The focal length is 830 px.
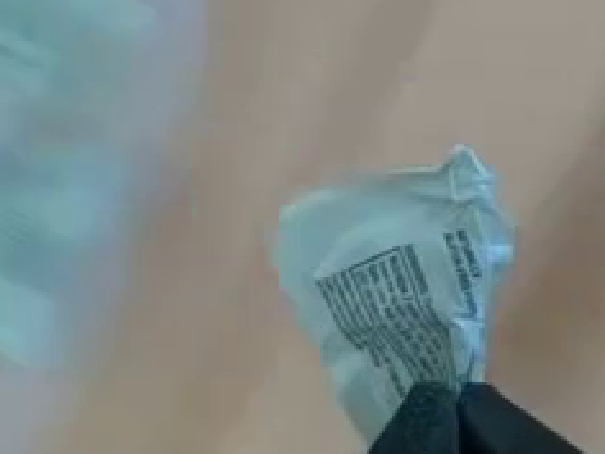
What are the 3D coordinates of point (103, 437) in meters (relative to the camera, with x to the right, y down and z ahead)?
(-0.040, 0.042, 0.169)

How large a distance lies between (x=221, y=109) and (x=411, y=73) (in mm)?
37

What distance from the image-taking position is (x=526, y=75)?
6.29 inches

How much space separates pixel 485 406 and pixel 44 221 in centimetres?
10.2

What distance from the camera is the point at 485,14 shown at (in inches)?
6.30

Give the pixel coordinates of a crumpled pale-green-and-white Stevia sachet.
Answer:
[401,303]

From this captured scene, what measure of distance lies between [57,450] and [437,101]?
10.3cm

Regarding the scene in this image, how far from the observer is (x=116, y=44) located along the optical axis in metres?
0.165

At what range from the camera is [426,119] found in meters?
0.162

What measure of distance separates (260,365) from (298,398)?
0.010 m

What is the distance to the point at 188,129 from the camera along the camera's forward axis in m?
0.165

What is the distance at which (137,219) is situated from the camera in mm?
166

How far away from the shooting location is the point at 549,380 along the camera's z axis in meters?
0.162

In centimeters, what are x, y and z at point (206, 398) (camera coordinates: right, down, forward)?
(-1.9, 3.5, 16.7)

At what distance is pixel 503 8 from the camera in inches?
6.29
